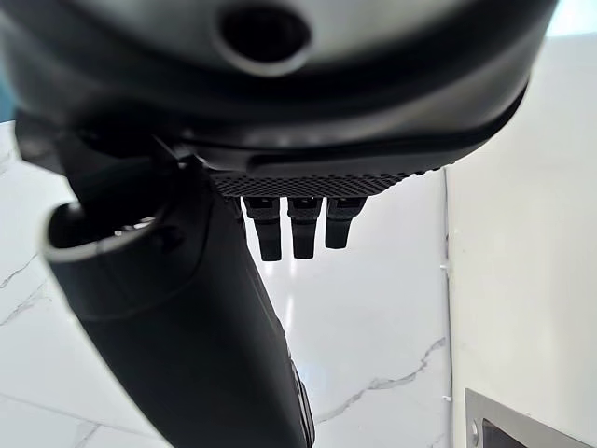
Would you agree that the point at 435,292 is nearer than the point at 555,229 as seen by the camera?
No

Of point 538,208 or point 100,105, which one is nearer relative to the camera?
point 100,105

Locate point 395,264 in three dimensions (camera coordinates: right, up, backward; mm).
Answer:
(165, -50, -471)

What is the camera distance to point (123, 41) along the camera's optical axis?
0.136 ft

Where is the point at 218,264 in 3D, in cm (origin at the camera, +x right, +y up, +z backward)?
(-1.7, -0.6, -6.0)

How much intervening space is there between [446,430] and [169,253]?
518mm

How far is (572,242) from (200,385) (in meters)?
0.336

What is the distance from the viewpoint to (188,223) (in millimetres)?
54

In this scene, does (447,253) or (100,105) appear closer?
(100,105)

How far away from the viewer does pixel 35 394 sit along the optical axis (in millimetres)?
442

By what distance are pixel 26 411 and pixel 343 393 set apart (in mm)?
501

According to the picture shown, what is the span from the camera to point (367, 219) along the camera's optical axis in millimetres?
486

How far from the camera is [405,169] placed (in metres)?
0.069

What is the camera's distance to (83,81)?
0.147 feet

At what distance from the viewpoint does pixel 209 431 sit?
0.068 metres

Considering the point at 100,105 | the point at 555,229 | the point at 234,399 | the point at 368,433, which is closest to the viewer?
the point at 100,105

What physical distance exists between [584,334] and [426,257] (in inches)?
9.59

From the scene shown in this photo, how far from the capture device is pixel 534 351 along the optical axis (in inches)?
12.25

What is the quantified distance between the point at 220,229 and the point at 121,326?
2.6 centimetres

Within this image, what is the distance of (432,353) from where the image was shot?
0.441 meters

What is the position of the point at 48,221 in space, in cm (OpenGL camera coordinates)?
(-4.5, 0.2, -5.1)

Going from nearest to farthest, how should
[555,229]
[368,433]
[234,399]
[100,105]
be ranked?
[100,105] < [234,399] < [555,229] < [368,433]

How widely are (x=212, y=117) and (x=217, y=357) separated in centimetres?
5.0
